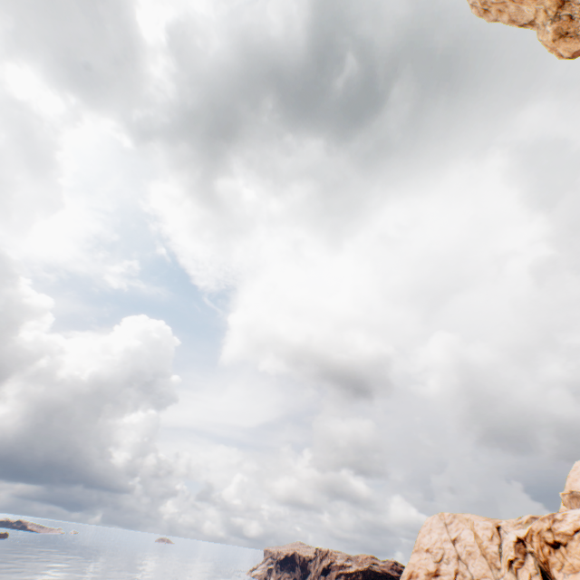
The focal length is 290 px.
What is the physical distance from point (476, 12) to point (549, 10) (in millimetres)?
5429

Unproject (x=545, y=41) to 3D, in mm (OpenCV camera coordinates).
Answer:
(13621, -13283, 15484)

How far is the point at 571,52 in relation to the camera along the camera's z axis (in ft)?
47.9

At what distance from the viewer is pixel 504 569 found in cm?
5269

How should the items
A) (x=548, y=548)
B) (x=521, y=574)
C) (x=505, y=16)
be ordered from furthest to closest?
(x=521, y=574) → (x=548, y=548) → (x=505, y=16)

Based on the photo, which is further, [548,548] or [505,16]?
[548,548]

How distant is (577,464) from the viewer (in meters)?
66.9

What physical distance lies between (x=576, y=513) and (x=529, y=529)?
7643 mm

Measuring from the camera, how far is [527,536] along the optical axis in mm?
48969

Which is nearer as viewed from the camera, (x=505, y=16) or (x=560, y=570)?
(x=505, y=16)

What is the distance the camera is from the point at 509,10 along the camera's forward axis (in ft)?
52.5

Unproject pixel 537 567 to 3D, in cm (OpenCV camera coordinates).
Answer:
(4103, 4597, 4800)

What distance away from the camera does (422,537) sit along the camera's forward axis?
77688 mm

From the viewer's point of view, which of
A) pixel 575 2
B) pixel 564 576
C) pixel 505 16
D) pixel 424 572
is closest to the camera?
pixel 575 2

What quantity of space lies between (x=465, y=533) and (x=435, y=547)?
28.2 ft

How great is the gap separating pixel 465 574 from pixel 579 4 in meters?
97.6

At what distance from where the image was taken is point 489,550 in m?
63.9

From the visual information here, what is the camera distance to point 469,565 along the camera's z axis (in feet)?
217

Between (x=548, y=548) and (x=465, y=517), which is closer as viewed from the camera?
(x=548, y=548)

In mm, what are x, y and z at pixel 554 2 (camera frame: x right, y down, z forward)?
(12248, -13340, 13445)

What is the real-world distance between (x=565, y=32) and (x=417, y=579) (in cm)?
10209

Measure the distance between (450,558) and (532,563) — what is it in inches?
1081

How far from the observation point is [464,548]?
69438 mm
